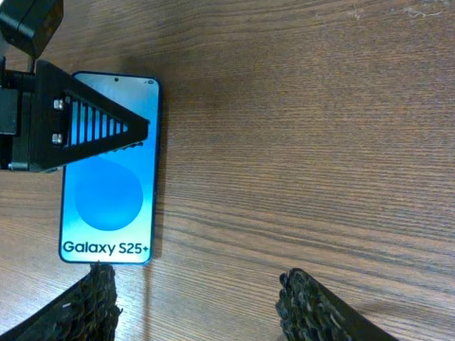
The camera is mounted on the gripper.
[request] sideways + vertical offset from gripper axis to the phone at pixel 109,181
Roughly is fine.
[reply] Left by 8 centimeters and down by 5 centimeters.
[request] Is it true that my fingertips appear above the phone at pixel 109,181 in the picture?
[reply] No.
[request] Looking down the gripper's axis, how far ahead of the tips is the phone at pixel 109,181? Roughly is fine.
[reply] 16 centimeters.
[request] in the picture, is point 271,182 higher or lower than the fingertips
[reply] Higher.
